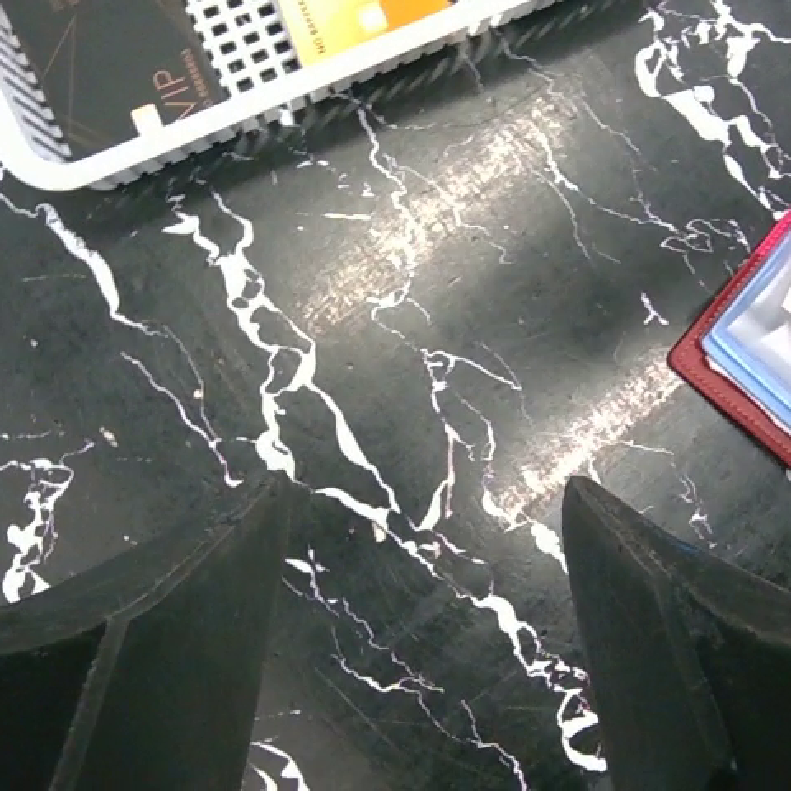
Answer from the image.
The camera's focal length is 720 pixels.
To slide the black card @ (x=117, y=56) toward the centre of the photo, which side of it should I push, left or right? Left.
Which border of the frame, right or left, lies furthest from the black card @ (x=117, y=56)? Right.
